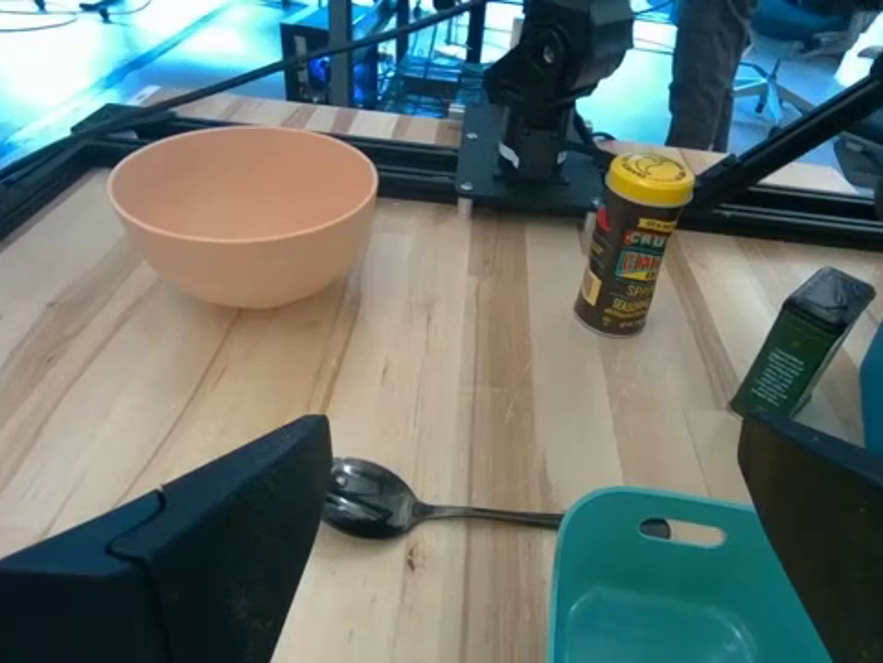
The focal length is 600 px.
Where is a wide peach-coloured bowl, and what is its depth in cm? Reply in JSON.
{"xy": [243, 201], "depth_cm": 40.9}
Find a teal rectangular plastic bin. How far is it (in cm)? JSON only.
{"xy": [661, 599], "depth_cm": 25.0}
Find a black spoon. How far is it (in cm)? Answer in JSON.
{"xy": [374, 509], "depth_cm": 25.9}
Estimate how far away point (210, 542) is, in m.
0.068
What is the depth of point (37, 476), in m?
0.269
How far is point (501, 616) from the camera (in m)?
0.244
